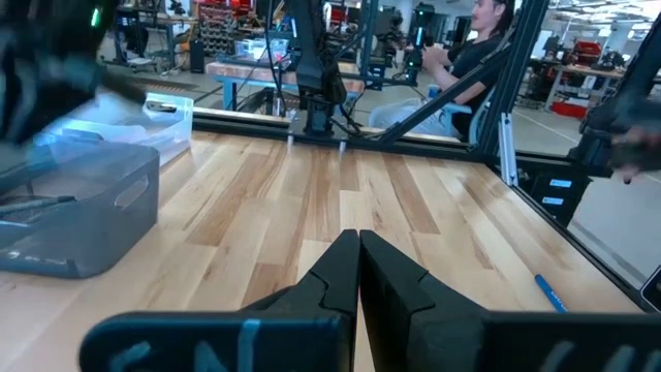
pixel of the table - [413, 217]
